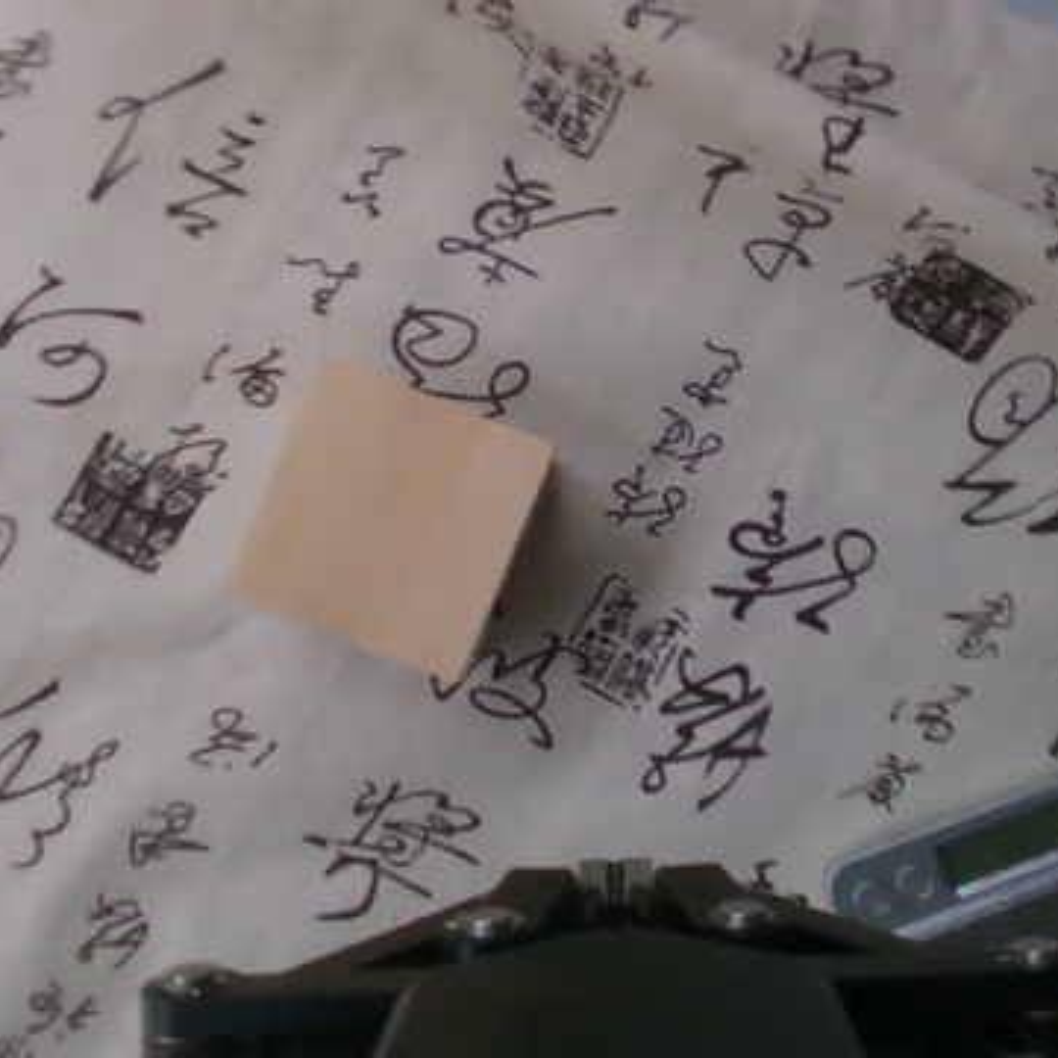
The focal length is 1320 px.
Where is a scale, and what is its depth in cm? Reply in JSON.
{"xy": [1050, 853], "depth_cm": 35.2}
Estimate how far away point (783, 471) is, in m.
0.37
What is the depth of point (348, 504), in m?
0.32
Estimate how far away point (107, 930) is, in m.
0.36
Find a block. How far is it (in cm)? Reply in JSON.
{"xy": [392, 527], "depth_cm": 31.4}
